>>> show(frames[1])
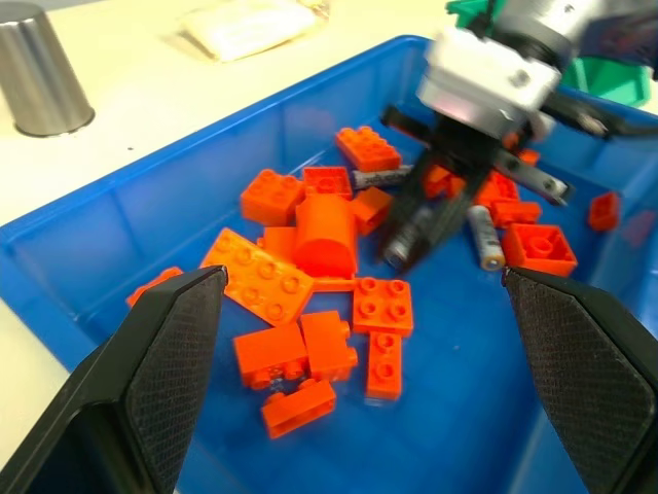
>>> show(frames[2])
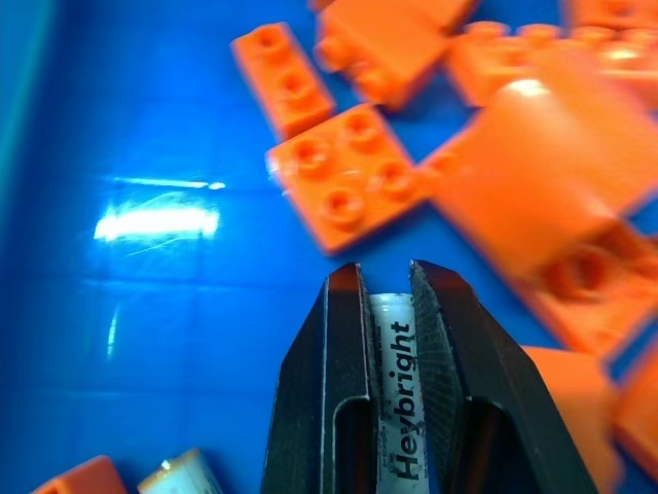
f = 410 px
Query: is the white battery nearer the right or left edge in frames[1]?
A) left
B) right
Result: B
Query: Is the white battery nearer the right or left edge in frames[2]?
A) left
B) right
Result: A
